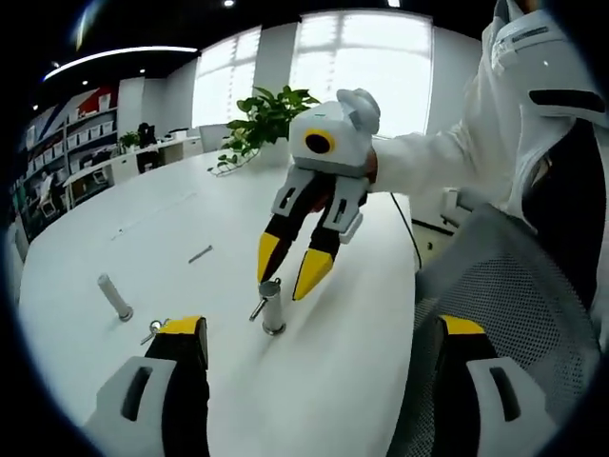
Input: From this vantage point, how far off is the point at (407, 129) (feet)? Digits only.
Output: 6.3
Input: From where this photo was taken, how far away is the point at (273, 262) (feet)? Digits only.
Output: 0.6
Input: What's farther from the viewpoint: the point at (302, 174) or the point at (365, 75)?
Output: point at (365, 75)
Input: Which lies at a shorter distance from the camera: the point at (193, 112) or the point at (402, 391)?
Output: point at (402, 391)
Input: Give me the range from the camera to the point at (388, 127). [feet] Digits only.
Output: 6.5
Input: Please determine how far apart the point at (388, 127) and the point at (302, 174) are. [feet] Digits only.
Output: 7.5
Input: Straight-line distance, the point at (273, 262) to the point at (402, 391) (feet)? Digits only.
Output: 0.6
